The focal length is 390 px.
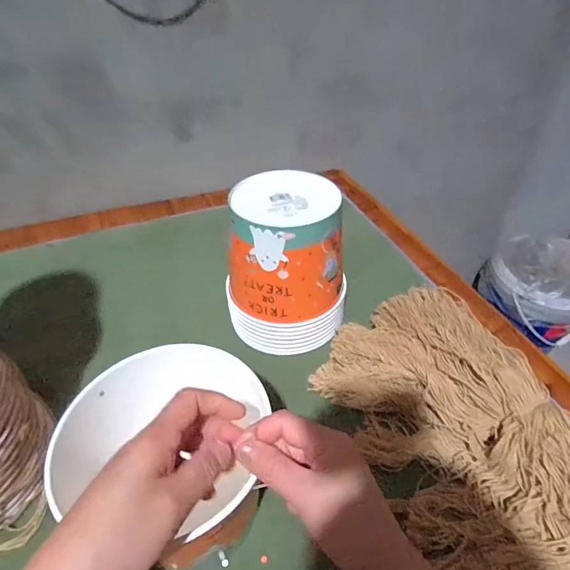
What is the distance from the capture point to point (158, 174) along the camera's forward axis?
79.5 centimetres

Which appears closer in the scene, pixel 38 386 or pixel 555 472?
pixel 555 472

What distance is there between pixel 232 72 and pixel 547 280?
0.974 meters

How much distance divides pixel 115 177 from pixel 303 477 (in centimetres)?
71.4

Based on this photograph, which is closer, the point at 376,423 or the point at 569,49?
the point at 376,423

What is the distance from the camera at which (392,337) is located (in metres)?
0.474

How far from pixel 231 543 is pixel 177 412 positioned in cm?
19.8

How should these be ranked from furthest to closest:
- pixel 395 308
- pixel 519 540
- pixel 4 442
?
1. pixel 395 308
2. pixel 4 442
3. pixel 519 540

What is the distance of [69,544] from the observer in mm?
193

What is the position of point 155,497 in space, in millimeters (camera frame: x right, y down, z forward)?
(-69, 114, 209)

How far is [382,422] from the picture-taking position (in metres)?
0.438

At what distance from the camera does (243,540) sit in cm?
36.2

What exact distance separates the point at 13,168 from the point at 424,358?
79.9cm

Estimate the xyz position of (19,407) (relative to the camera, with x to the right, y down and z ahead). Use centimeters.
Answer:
(-25.6, 11.8, 37.7)

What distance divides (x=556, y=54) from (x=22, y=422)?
53.73 inches

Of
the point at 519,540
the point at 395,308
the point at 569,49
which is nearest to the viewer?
the point at 519,540

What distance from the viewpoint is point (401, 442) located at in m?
0.403

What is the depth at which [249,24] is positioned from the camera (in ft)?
2.262

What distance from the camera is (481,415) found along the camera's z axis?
39.6 cm

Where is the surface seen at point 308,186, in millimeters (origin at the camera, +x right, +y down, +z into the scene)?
(30, -122, 480)

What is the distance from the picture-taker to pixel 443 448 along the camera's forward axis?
1.323 ft

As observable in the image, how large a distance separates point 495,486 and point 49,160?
0.855m

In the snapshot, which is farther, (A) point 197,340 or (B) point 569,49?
(B) point 569,49
